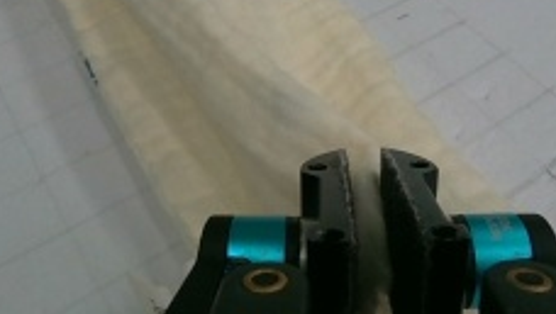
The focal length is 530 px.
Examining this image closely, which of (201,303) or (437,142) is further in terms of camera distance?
(437,142)

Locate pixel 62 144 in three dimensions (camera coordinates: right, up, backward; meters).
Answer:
(-0.062, 0.003, -0.157)

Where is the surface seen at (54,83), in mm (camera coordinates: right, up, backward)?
(-69, 23, -171)

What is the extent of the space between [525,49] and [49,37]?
0.159 meters

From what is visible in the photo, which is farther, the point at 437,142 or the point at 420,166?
the point at 437,142

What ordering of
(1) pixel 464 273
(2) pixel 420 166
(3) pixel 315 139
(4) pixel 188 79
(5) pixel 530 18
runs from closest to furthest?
(1) pixel 464 273 < (2) pixel 420 166 < (3) pixel 315 139 < (4) pixel 188 79 < (5) pixel 530 18

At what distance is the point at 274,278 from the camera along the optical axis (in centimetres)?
6.8

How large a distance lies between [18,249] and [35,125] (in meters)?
0.041

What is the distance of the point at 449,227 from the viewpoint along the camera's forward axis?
0.074m

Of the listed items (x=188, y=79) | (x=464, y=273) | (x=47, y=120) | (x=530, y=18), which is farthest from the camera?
(x=530, y=18)

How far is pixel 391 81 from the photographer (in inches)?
6.49

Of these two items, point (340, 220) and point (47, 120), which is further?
point (47, 120)

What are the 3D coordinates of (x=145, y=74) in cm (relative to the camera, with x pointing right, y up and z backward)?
(-3.7, 2.3, -15.3)

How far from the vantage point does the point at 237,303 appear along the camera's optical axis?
2.51 inches

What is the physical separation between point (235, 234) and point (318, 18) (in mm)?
105

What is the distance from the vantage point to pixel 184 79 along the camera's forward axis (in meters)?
0.141

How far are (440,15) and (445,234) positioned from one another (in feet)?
0.430

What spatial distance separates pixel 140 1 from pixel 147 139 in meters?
0.043

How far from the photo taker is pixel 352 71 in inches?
6.34

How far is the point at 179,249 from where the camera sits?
0.131 metres

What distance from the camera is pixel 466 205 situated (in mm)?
133

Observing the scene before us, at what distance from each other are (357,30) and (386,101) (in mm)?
31

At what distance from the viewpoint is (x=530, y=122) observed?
0.157 m
